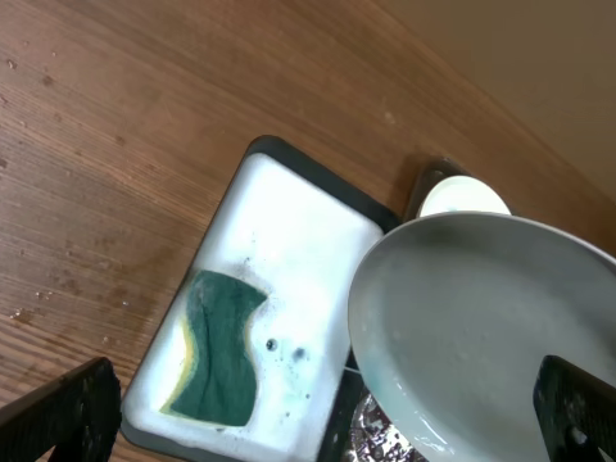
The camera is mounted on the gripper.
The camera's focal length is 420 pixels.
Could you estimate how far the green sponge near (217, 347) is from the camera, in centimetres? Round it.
The depth is 35 cm.
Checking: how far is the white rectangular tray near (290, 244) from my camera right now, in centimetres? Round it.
The camera is 41 cm from the white rectangular tray near (290, 244).
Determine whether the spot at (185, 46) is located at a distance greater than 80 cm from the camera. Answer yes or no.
No.
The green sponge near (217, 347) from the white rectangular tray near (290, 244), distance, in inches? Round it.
I get 5 in.
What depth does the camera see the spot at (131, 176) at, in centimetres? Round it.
It's 36 cm away.
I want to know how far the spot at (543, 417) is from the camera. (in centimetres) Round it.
Close to 9 cm.
